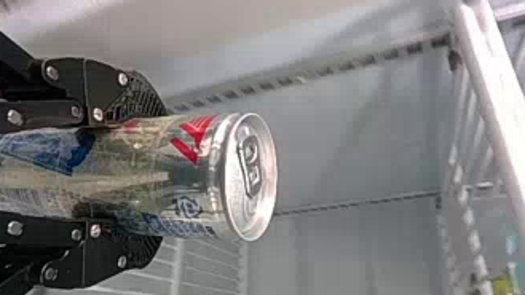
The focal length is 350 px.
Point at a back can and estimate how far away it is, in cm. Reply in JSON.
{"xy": [171, 174], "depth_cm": 13.2}
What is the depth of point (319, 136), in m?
0.313
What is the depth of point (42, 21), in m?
0.213
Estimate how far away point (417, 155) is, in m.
0.346
